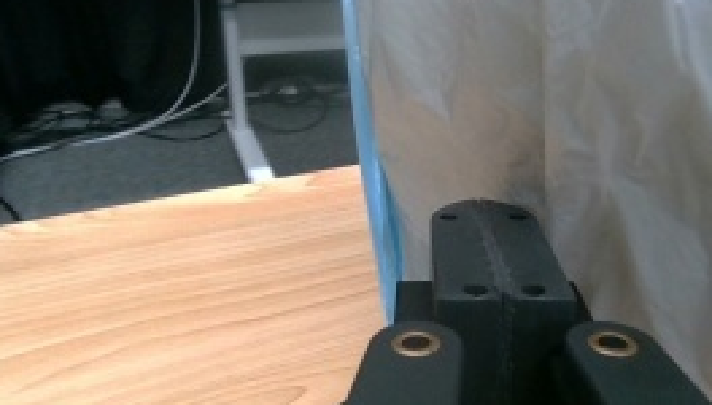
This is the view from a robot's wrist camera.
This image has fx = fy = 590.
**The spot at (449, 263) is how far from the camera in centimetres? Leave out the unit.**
9.3

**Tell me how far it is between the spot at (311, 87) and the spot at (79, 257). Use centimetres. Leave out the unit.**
185.4

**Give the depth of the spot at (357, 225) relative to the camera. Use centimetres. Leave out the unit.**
35.6

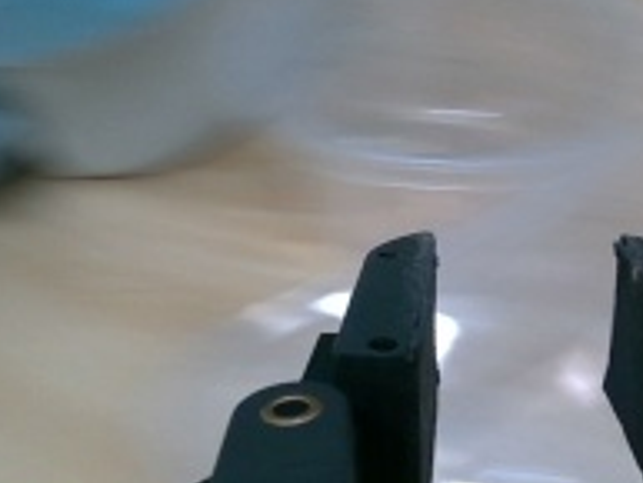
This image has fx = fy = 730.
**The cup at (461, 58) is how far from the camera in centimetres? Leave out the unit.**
31.6

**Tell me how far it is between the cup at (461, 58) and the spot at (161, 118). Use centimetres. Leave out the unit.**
13.0

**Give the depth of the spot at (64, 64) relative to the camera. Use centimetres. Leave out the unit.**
24.2

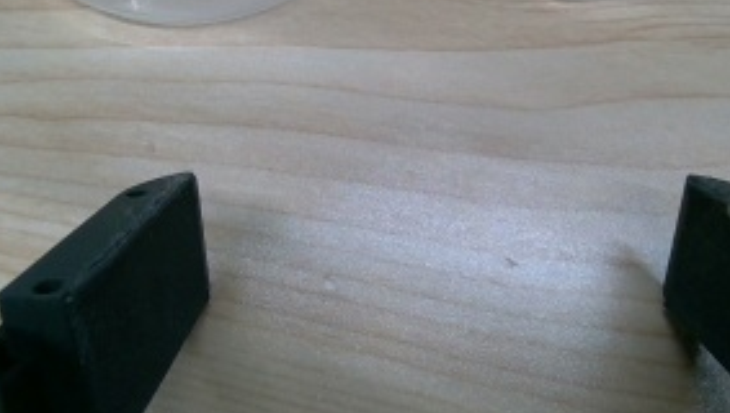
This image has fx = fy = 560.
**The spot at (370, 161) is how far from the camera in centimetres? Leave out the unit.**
11.3

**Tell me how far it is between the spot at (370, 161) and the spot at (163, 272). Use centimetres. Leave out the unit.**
4.8

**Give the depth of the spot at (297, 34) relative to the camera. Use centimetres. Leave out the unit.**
12.7

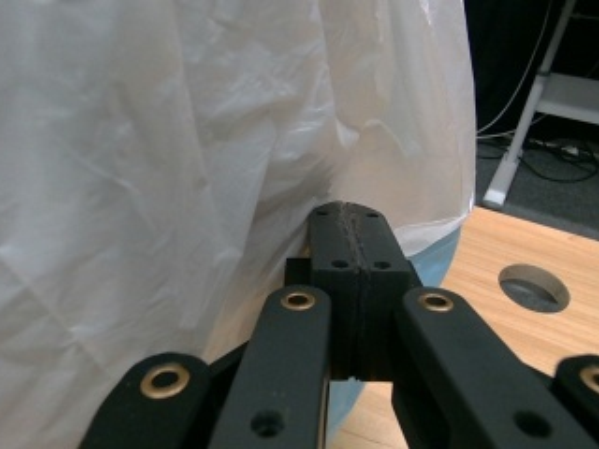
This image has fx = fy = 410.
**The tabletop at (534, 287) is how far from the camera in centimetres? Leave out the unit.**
30.4

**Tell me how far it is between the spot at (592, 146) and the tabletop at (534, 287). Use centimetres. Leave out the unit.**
180.6

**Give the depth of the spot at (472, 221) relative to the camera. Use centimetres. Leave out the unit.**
36.4

